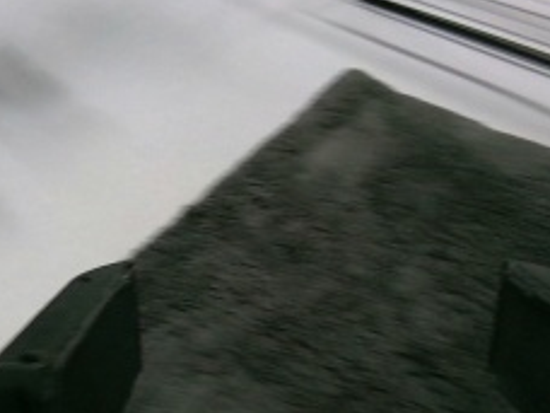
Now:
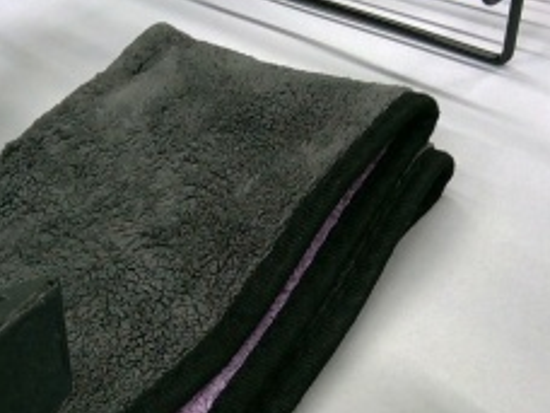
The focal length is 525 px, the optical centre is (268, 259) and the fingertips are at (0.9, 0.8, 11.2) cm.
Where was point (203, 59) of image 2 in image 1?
[420, 121]
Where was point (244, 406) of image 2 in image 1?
out of view
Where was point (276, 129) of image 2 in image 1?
out of view
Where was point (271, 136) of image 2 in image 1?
[546, 237]
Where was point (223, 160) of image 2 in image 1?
[487, 263]
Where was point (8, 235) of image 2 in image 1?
[220, 335]
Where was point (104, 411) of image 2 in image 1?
out of view
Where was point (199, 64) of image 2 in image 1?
[416, 127]
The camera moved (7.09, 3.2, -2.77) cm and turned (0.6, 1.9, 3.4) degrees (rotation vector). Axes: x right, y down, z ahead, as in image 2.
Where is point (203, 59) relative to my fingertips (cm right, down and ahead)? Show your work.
In image 1: (420, 121)
Lens distortion: small
With the camera's turn undone = (420, 121) rotated by (-0.6, -1.9, -3.4) degrees = (393, 120)
Parallax in x = 393 - 203 = 190 px
Pixels from centre = 393 - 268 = 125 px
Depth = (focal length · move right - pixels from centre · move ahead) / parallax = (525 · 7.09 - 125 · (-2.77)) / 190 = (3722.25 - (-346.25)) / 190 = 4068.5 / 190 = 21.4 cm
Right of the camera = (x - centre x) · depth / focal length = (203 - 268) · 21.4 / 525 = -2.6 cm
Down from the camera = (y - centre y) · depth / focal length = (59 - 259) · 21.4 / 525 = -8.2 cm
Offset = (right, down, depth) - fingertips = (-2.6, -8.2, 21.4) - (0.9, 0.8, 11.2) = (-3.5, -9.0, 10.2) cm
Between the fingers? no
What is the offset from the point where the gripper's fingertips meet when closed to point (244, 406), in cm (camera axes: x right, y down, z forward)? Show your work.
In image 1: out of view, so can't triangulate
Depth by eye ≈ 13.5 cm
Right of the camera = (x - centre x) · depth / focal length = (244 - 268) · 13.5 / 525 = -0.6 cm
Down from the camera = (y - centre y) · depth / focal length = (406 - 259) · 13.5 / 525 = 3.8 cm
Offset = (right, down, depth) - fingertips = (-0.6, 3.8, 13.5) - (0.9, 0.8, 11.2) = (-1.5, 3.0, 2.3) cm
Between the fingers? no
